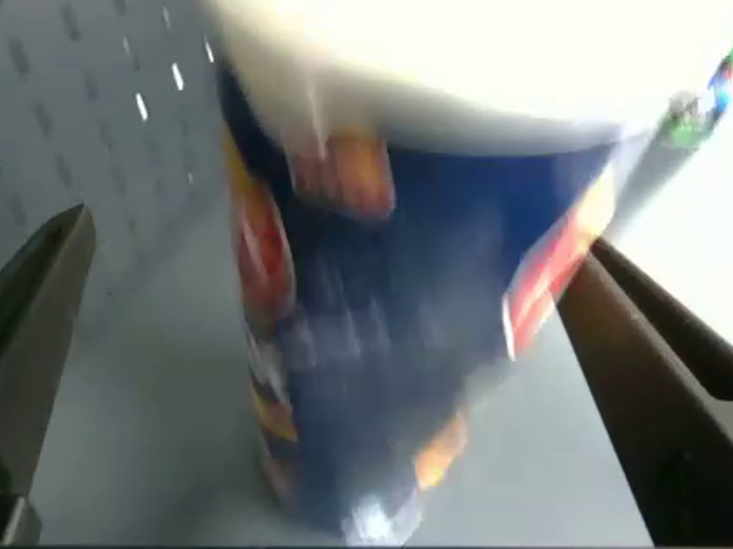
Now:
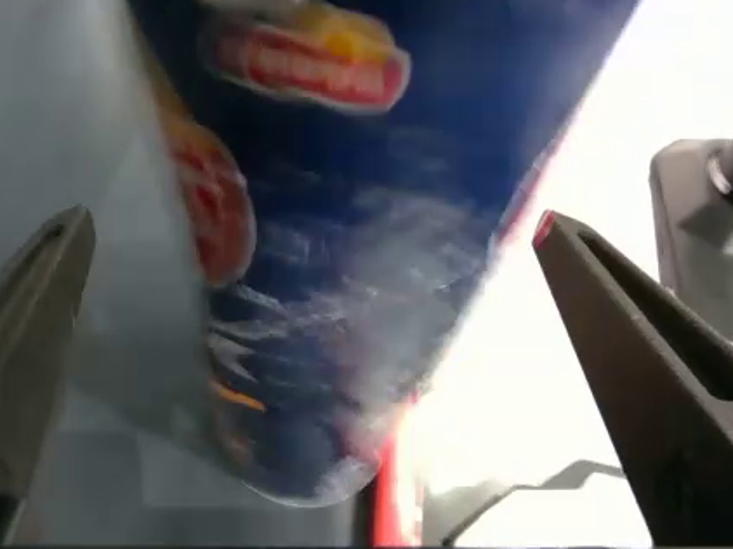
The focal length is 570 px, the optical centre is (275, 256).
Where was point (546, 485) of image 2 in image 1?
out of view
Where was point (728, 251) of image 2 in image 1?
out of view
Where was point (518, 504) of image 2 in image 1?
out of view
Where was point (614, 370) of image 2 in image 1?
on the gripper
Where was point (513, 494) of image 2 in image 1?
out of view
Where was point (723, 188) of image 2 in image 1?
out of view
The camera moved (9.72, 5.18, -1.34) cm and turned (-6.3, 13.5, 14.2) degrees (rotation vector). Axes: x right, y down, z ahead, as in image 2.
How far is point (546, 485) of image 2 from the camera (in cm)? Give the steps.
In image 1: out of view, so can't triangulate
Depth by eye: about 93.0 cm
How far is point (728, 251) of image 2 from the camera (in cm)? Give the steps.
In image 1: out of view, so can't triangulate
Depth by eye: about 45.0 cm
